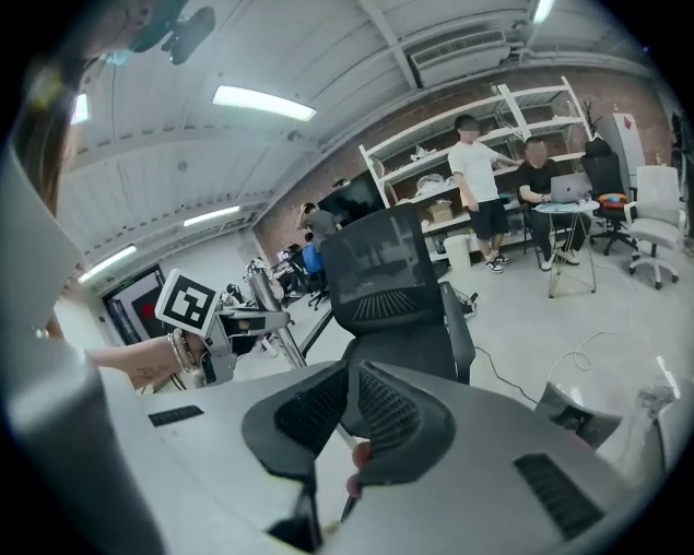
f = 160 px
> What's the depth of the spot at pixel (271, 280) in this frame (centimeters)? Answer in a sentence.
From the lens, the spot at pixel (271, 280) is about 239 cm away.
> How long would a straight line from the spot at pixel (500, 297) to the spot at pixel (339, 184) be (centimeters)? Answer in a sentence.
The spot at pixel (339, 184) lies at a distance from the spot at pixel (500, 297) of about 280 cm.
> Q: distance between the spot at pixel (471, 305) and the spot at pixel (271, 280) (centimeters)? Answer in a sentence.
The direct distance between the spot at pixel (471, 305) and the spot at pixel (271, 280) works out to 249 cm.
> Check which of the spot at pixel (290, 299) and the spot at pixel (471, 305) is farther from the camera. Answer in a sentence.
Of the spot at pixel (290, 299) and the spot at pixel (471, 305), the camera is farther from the spot at pixel (290, 299).
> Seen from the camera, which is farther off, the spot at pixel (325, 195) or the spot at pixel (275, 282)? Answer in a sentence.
Checking the spot at pixel (325, 195) against the spot at pixel (275, 282), the farther from the camera turns out to be the spot at pixel (325, 195).
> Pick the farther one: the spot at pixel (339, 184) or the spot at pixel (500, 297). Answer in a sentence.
Of the spot at pixel (339, 184) and the spot at pixel (500, 297), the one sitting further away is the spot at pixel (339, 184).
